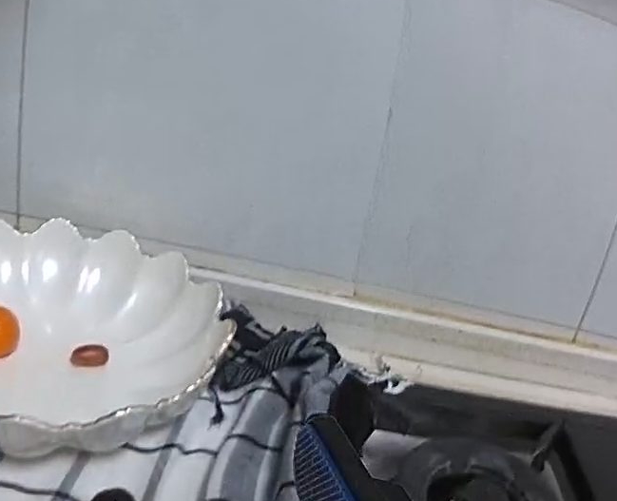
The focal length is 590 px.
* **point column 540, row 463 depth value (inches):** 14.7
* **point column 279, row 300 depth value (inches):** 21.5
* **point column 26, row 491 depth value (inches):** 11.9
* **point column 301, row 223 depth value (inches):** 21.1
